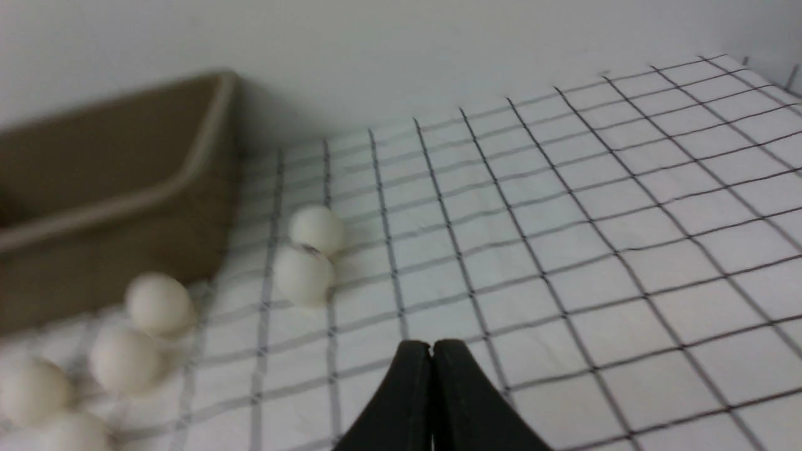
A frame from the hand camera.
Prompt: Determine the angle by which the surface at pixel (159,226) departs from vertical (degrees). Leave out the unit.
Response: 17

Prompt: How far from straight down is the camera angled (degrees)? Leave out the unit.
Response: 56

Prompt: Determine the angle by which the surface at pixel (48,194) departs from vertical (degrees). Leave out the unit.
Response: 4

